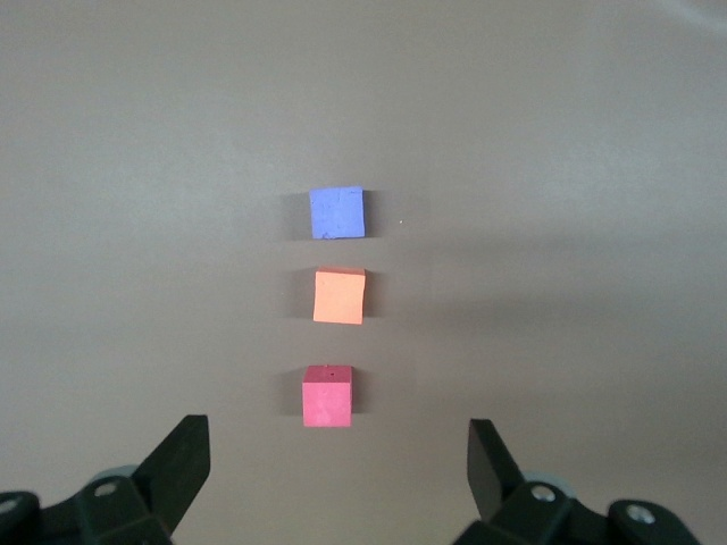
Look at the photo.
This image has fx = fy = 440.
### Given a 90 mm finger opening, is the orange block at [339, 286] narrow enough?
yes

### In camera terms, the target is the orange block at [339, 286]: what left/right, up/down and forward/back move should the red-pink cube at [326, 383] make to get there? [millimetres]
17 mm to the right, 120 mm up, 19 mm back

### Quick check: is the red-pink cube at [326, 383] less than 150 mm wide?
yes

